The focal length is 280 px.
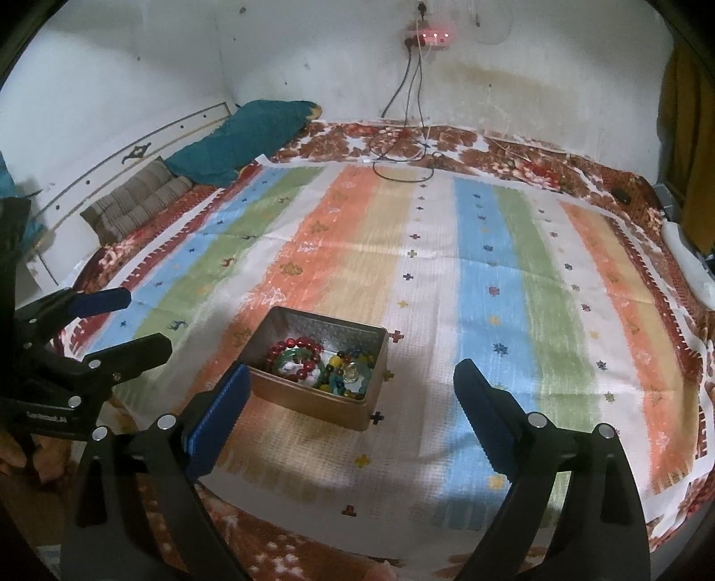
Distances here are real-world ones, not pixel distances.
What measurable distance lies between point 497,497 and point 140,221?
0.999 metres

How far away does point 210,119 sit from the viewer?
95.8 cm

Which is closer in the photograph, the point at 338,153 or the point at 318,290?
the point at 318,290

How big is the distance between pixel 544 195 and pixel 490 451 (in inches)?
33.09

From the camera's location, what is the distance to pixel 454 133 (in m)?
0.863

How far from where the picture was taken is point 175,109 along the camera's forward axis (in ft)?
2.570

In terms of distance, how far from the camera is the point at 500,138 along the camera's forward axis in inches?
32.51

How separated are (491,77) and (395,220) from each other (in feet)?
2.629

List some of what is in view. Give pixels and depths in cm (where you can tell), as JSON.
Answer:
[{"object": "red floral blanket", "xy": [514, 161], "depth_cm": 76.2}, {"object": "gold metal box", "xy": [308, 402], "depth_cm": 24.9}, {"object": "striped cloth", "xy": [491, 250], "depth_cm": 46.6}, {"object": "red bead bracelet", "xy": [295, 346]}]

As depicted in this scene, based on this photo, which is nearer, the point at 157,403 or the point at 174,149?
the point at 157,403

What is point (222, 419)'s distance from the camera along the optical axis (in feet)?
0.273

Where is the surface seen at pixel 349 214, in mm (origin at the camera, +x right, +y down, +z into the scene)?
(-16, -167, 572)

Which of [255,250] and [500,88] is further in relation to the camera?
[500,88]

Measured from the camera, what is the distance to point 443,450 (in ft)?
0.767

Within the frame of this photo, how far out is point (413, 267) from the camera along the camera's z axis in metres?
0.445

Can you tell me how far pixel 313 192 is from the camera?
25.90 inches

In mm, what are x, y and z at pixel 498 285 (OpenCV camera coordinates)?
(228, -12, 403)

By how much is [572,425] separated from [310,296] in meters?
0.409
